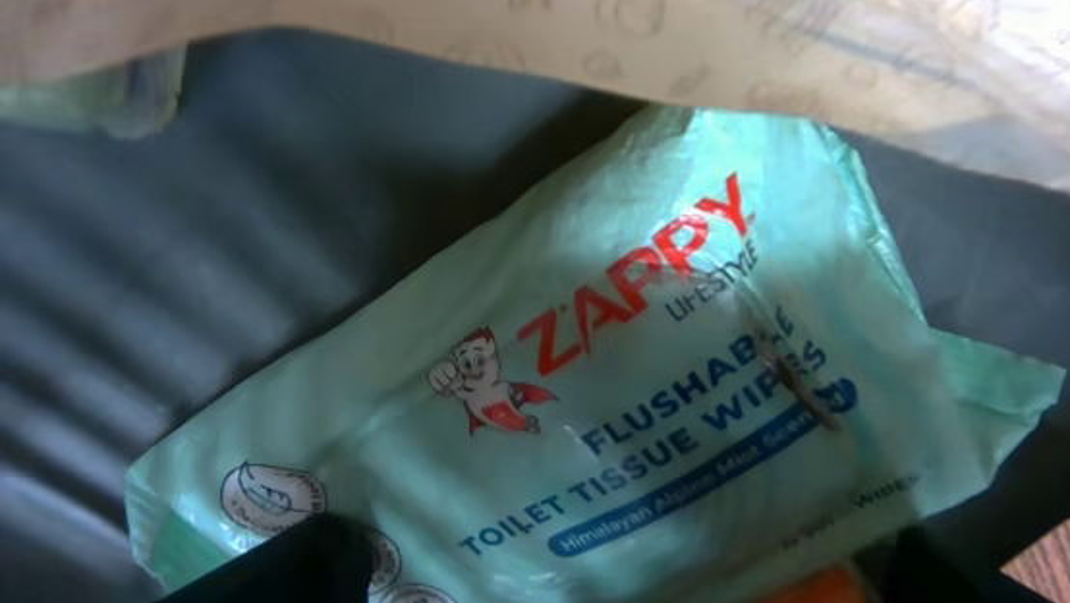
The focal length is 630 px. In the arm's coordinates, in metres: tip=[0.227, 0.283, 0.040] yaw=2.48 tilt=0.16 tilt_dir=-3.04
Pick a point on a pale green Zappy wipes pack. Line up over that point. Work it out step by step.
Pale green Zappy wipes pack: at (578, 428)
Spot straight below the gripper: (614, 554)
Gap right in the image ~ -0.005 m
Gap up in the image ~ 0.023 m
Image right, in the arm's axes = (cos(yaw), sin(yaw)) = (cos(2.48), sin(2.48)) = (-0.789, 0.614)
Image up, in the arm's axes = (-sin(yaw), cos(yaw)) = (-0.614, -0.789)
Move = gap right * image right + gap up * image up = -0.005 * (-0.789, 0.614) + 0.023 * (-0.614, -0.789) = (-0.010, -0.021) m
Goal = tip + move = (0.227, 0.283) + (-0.010, -0.021) = (0.217, 0.262) m
Length of the move = sqrt((-0.010)**2 + (-0.021)**2) = 0.023 m
Lined up already (within 0.02 m)? 0.023 >= 0.02, so no
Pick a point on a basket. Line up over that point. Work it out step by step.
Basket: at (213, 254)
Spot straight below the gripper: (614, 554)
Gap right in the image ~ -0.057 m
Gap up in the image ~ 0.043 m
Image right, in the arm's axes = (cos(yaw), sin(yaw)) = (cos(2.48), sin(2.48)) = (-0.789, 0.614)
Image up, in the arm's axes = (-sin(yaw), cos(yaw)) = (-0.614, -0.789)
Move = gap right * image right + gap up * image up = -0.057 * (-0.789, 0.614) + 0.043 * (-0.614, -0.789) = (0.019, -0.069) m
Goal = tip + move = (0.227, 0.283) + (0.019, -0.069) = (0.246, 0.214) m
Length of the move = sqrt(0.019**2 + (-0.069)**2) = 0.072 m
Lined up already (within 0.02 m)? 0.072 >= 0.02, so no
